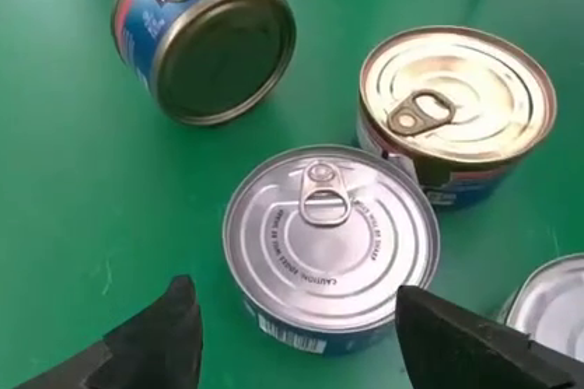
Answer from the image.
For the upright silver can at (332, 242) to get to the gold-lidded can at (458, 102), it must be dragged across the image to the right.
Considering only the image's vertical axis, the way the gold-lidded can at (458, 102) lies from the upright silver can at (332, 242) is up.
